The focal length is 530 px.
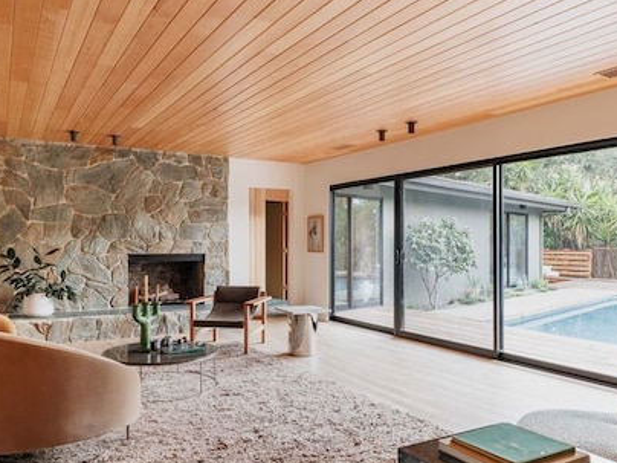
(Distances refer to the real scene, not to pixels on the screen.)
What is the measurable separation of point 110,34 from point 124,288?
4.33m

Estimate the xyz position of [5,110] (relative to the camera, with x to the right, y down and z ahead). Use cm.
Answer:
(-274, -109, 487)

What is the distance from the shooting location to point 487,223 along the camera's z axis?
5352 millimetres

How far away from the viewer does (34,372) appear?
8.55 feet

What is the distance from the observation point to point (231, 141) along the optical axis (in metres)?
6.39

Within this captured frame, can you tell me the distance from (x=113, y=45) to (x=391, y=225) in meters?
4.17

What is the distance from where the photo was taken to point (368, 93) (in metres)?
4.35

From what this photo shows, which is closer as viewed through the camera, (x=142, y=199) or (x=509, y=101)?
(x=509, y=101)

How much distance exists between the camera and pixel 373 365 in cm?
490

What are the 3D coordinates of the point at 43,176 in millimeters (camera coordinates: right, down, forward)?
(-3173, -653, 6416)

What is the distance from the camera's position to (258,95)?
4.40 meters

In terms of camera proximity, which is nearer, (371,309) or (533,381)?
(533,381)

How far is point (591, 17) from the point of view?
2.86 metres

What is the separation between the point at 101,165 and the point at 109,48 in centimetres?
371

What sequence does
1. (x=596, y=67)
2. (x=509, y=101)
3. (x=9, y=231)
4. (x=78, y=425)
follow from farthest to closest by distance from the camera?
(x=9, y=231) > (x=509, y=101) > (x=596, y=67) > (x=78, y=425)

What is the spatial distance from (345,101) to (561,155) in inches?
75.5

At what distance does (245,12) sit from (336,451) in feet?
7.84

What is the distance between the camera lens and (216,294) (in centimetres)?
596

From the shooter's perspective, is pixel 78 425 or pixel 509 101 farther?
pixel 509 101

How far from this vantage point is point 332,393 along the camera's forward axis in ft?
13.0

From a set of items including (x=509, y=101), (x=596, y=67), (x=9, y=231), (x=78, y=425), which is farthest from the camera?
(x=9, y=231)

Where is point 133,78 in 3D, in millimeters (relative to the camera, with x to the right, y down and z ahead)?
(-1271, -1107, 3919)

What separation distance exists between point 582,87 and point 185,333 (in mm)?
4956
